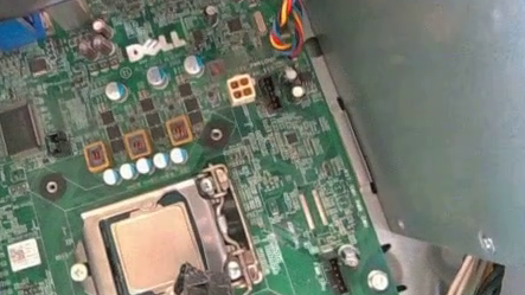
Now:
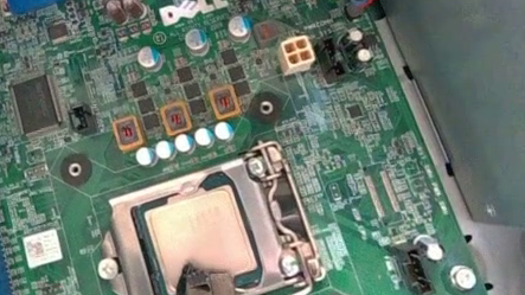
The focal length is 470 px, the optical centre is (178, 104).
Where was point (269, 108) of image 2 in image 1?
[219, 135]
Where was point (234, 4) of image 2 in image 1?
[190, 43]
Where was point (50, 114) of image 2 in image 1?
[30, 139]
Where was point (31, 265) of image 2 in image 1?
[14, 269]
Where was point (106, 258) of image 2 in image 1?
[77, 263]
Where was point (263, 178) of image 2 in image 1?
[212, 195]
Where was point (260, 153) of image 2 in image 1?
[209, 174]
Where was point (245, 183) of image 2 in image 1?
[196, 200]
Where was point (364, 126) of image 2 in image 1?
[299, 151]
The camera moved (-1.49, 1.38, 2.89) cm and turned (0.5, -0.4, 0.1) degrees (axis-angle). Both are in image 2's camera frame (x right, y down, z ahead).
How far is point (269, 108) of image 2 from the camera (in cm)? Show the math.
In image 1: (219, 135)
Lens distortion: small
Without the rotation = (219, 135) rotated by (-0.5, 0.4, -0.1) degrees = (222, 139)
Parallax in x = 222 − 269 = -47 px
Pixels from centre = 222 − 178 = 44 px
Depth = (focal length × move right − pixels from centre × move ahead) ÷ parallax = (470 × (-1.49) − 44 × 2.89) ÷ (-47) = (-700.3 − 127.16) ÷ (-47) = -827.46 ÷ (-47) = 17.6 cm
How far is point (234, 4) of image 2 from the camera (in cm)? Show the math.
In image 1: (190, 43)
Lens distortion: small
Without the rotation = (190, 43) rotated by (-0.5, 0.4, -0.1) degrees = (193, 47)
Parallax in y = 47 − 4 = 43 px
Pixels from centre = 47 − 104 = -57 px
Depth = (focal length × move down − pixels from centre × move ahead) ÷ parallax = (470 × 1.38 − (-57) × 2.89) ÷ 43 = (648.6 − (-164.73)) ÷ 43 = 813.33 ÷ 43 = 18.9 cm
